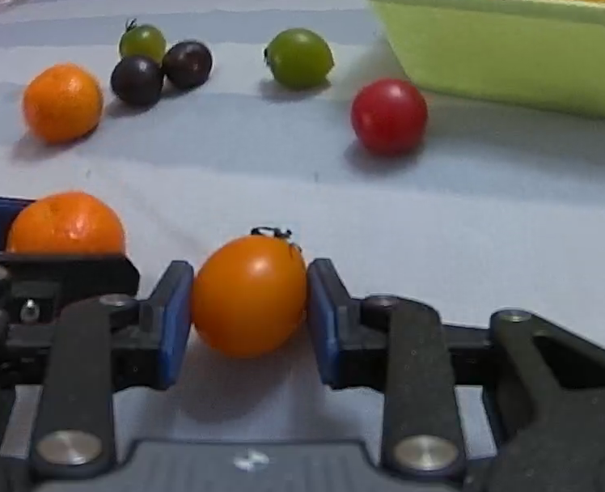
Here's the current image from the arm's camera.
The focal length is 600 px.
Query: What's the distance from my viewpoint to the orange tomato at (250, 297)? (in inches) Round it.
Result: around 5 in
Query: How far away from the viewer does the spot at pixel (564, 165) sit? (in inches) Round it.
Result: around 8 in
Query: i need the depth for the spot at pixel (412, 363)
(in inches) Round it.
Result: around 3 in
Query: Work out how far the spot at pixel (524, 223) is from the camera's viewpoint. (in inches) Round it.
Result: around 7 in
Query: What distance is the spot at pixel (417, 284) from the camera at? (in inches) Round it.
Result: around 7 in
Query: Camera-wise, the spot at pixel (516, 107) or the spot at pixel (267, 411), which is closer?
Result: the spot at pixel (267, 411)
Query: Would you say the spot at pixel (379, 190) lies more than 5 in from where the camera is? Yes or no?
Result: yes
